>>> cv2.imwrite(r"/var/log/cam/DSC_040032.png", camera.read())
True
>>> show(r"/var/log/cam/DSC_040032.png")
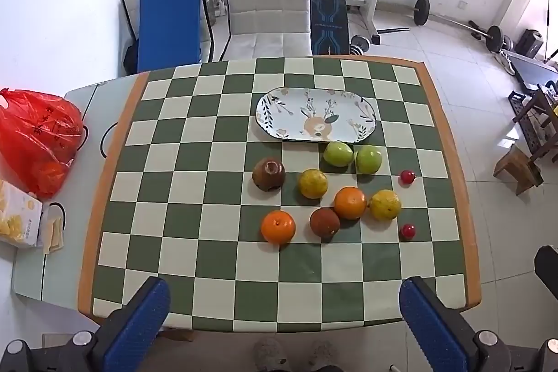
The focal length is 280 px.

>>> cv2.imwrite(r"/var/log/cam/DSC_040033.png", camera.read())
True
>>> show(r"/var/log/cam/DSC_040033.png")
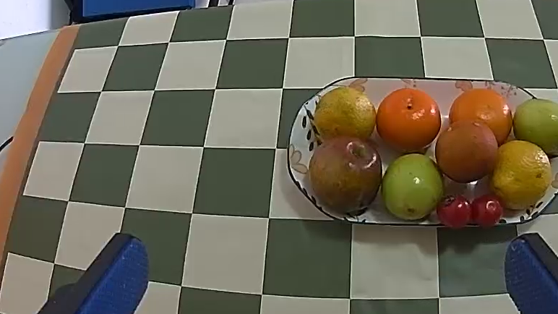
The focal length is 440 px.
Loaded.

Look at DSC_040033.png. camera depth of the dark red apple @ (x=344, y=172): 36.1 cm
